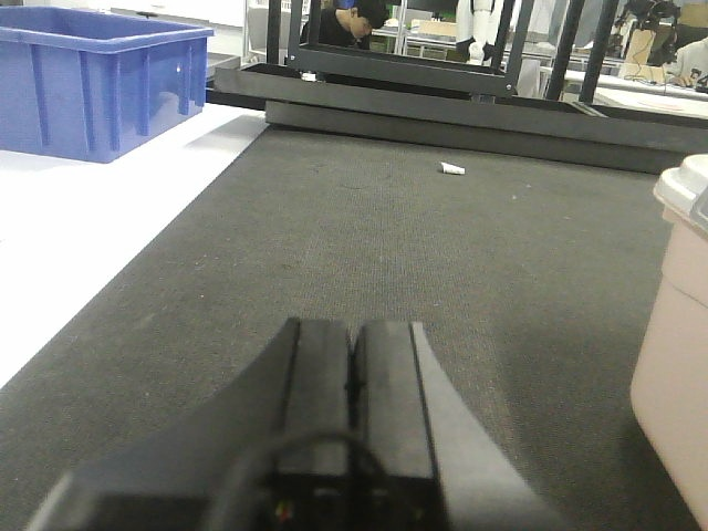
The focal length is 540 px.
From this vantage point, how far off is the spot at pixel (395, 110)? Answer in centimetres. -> Roughly 92.4 cm.
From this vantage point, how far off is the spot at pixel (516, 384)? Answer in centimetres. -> Roughly 35.2 cm.
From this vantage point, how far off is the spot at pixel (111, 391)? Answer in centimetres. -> Roughly 30.9 cm.
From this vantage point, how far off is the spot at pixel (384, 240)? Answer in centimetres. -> Roughly 55.1 cm.
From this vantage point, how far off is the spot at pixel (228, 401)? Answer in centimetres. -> Roughly 8.2 cm.
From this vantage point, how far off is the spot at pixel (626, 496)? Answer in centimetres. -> Roughly 27.0 cm.
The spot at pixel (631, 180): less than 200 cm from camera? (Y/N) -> Y.
